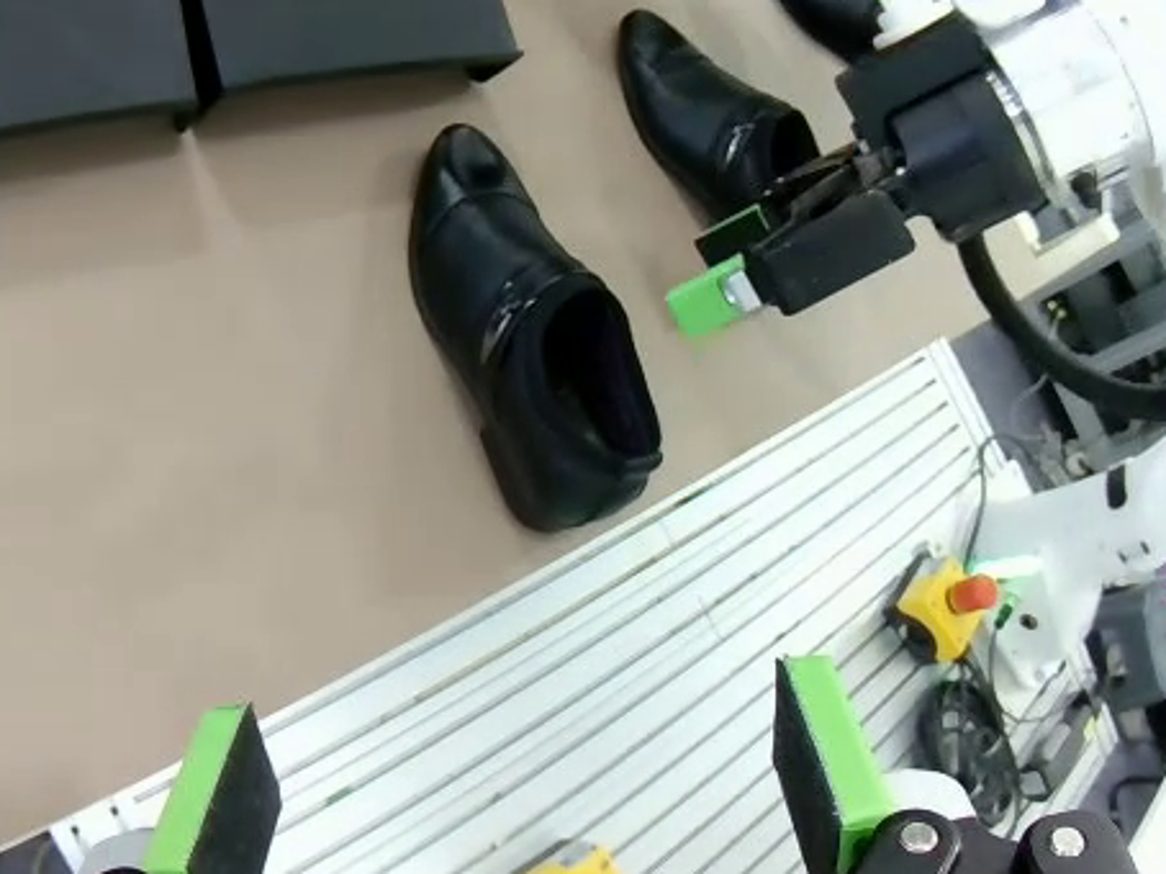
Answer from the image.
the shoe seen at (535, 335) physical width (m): 0.105
